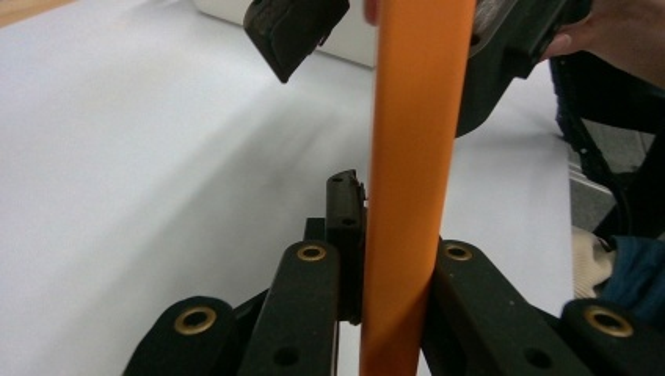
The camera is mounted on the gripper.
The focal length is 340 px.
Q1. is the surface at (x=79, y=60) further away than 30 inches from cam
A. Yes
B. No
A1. B

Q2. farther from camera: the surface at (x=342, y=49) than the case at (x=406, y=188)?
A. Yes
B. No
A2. A

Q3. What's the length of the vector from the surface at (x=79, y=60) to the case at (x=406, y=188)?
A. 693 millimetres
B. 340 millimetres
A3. B

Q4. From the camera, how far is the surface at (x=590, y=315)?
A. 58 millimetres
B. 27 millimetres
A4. A

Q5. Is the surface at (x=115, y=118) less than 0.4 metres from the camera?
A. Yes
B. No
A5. A

